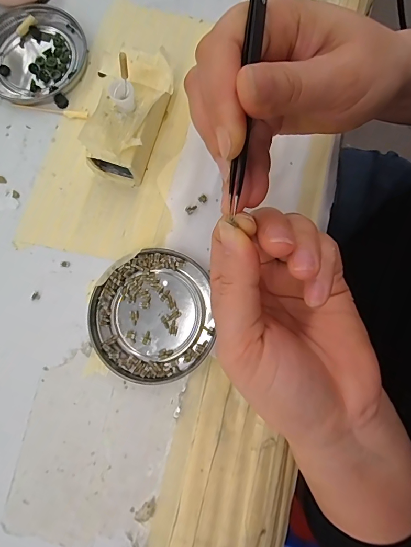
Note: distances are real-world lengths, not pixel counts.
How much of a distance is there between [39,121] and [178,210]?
122mm

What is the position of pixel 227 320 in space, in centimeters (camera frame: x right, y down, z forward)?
(1.0, 1.9, 16.1)

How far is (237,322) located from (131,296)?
10.0 cm

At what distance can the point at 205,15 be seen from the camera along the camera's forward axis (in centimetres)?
25.4

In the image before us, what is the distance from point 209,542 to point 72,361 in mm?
128

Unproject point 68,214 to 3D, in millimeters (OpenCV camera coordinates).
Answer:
(-94, -42, 246)

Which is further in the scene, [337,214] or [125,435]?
[337,214]

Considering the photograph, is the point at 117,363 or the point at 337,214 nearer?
the point at 117,363

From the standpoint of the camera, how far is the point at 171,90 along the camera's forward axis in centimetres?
21.5

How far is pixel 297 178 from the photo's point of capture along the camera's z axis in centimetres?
24.3

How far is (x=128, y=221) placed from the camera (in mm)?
244

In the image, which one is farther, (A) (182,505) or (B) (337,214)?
(B) (337,214)

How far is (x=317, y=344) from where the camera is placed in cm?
18.2

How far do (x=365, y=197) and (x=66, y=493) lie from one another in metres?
0.352

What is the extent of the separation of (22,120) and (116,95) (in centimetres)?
9.5

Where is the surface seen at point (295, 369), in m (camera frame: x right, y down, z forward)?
(0.038, 0.039, 0.159)

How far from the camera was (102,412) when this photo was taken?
0.777 feet

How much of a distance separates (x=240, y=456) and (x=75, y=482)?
9.9 cm

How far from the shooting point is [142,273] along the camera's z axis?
0.238 meters

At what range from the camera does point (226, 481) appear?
0.741 ft

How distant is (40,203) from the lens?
0.246 m
